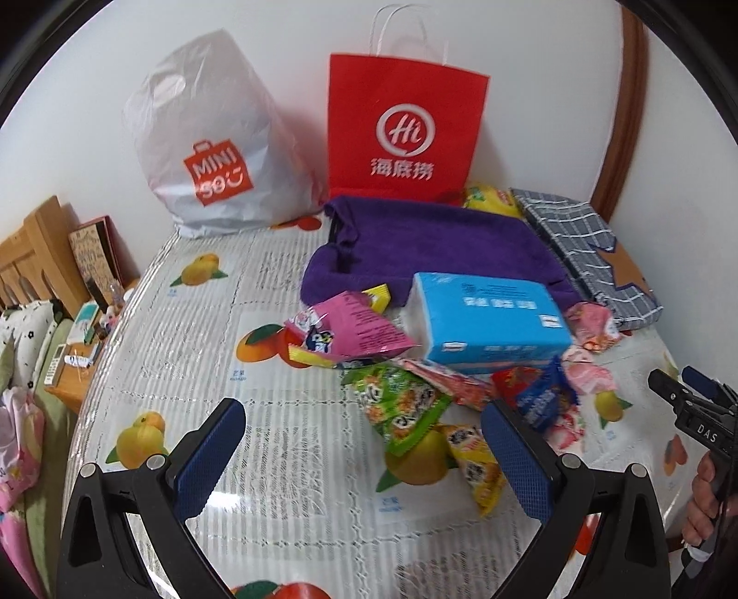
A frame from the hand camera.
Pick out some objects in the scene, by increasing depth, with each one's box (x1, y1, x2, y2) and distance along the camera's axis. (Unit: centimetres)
yellow snack bag: [442, 425, 506, 517], 16.9 cm
blue snack bag: [515, 357, 579, 433], 19.1 cm
green snack bag: [341, 363, 452, 456], 19.5 cm
pink snack bag: [285, 292, 416, 365], 21.4 cm
blue tissue pack: [402, 272, 572, 374], 22.2 cm
pink snack bag: [562, 346, 617, 395], 23.1 cm
pink snack bag: [565, 302, 623, 352], 25.5 cm
white plastic bag: [124, 30, 320, 237], 27.9 cm
red paper bag: [328, 54, 489, 201], 34.0 cm
purple towel: [301, 196, 582, 312], 39.1 cm
yellow snack bag: [464, 184, 523, 219], 45.1 cm

